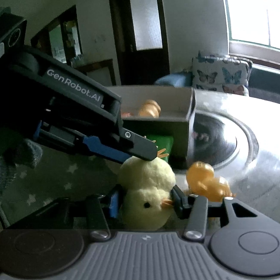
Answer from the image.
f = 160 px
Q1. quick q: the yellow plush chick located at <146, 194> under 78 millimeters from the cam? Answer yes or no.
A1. no

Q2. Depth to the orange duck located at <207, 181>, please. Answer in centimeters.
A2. 16.3 centimeters

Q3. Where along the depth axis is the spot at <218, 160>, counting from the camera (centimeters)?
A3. 24.1 centimeters

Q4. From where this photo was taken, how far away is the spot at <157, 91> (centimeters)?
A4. 39.9 centimeters

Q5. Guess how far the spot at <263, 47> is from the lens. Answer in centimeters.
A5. 149.4 centimeters

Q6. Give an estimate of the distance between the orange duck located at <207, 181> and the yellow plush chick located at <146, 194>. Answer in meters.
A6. 0.082 meters

